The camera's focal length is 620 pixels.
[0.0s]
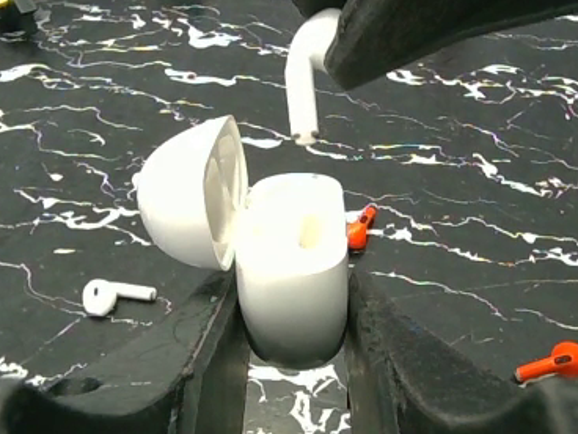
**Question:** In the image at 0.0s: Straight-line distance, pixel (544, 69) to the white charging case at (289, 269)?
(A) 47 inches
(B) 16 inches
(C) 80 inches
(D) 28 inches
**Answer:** (B) 16 inches

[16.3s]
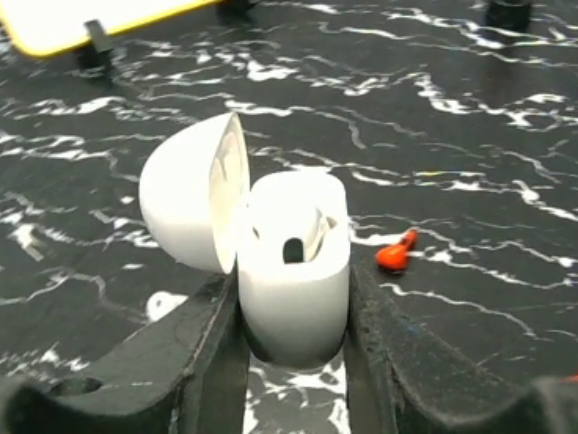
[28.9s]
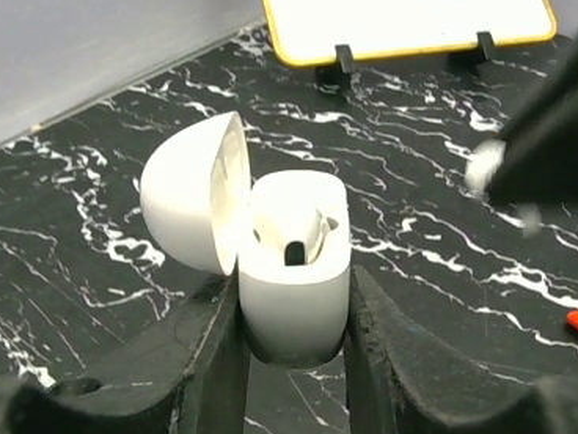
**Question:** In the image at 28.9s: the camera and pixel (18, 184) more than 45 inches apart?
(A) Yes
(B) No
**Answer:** (B) No

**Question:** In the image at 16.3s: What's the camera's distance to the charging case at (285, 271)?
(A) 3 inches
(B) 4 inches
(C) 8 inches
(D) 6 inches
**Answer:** (B) 4 inches

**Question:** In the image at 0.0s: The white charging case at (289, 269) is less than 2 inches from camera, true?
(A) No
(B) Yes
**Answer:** (A) No

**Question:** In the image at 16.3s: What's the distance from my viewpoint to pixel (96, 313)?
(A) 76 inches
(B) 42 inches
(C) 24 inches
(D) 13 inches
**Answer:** (D) 13 inches

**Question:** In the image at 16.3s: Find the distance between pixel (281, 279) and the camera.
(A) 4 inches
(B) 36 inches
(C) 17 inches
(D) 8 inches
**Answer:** (A) 4 inches

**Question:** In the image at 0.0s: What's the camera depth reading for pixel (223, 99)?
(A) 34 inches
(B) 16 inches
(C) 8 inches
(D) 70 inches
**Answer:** (B) 16 inches

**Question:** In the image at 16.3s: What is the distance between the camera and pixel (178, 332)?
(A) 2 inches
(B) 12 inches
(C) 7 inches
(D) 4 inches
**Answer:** (D) 4 inches

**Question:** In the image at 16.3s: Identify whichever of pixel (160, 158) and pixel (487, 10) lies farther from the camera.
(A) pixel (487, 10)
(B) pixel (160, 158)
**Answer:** (A) pixel (487, 10)

